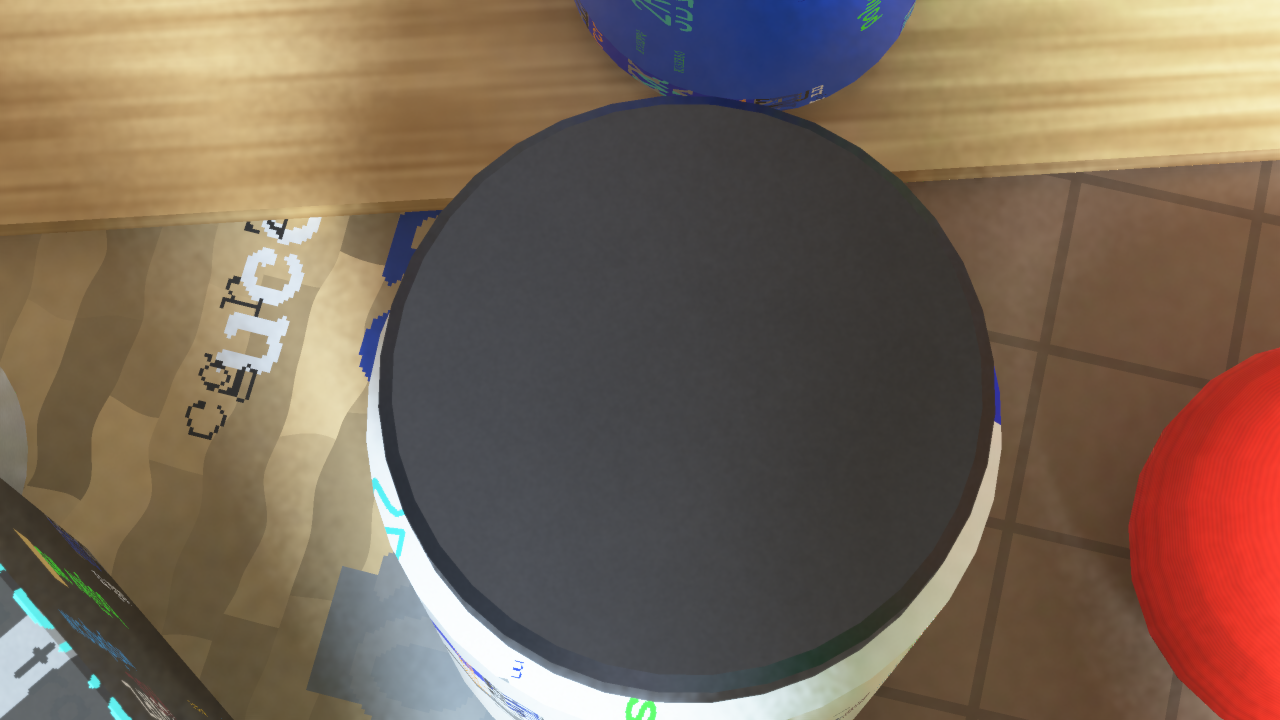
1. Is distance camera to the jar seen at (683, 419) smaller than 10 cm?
Nope.
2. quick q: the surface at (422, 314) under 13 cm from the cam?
Nope.
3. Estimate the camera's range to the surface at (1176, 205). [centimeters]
Roughly 44.1 cm.
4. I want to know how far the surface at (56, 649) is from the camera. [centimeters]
Roughly 25.3 cm.
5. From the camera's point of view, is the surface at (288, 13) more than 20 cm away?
Yep.
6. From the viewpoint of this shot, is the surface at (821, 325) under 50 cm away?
Yep.
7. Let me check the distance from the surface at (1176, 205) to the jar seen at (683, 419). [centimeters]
Roughly 17.0 cm.
